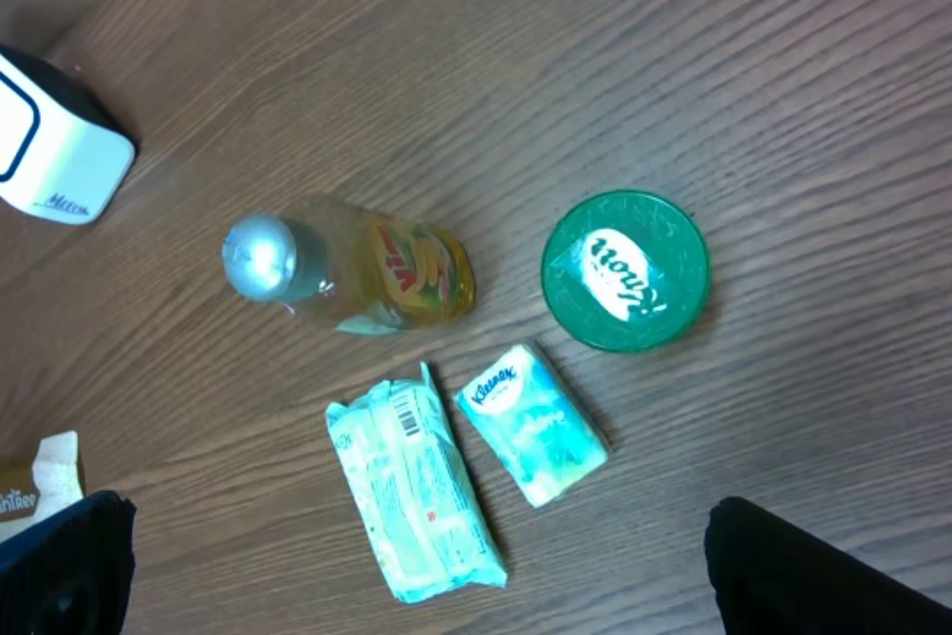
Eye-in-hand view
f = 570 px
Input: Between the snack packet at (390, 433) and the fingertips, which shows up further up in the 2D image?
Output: The snack packet at (390, 433).
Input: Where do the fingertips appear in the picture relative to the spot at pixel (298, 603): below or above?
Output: Above.
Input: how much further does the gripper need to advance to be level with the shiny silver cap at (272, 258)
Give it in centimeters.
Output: 11.4 cm.
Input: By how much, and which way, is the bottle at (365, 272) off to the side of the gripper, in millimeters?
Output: 28 mm left.
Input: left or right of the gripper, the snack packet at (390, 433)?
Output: Left.
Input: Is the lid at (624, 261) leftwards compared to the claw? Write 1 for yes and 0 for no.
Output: 0
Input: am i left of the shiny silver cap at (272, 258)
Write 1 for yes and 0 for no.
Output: 0
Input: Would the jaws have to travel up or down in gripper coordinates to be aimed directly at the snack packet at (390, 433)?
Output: Down.
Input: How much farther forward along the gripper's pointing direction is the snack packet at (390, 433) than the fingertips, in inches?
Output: 8.1 in.
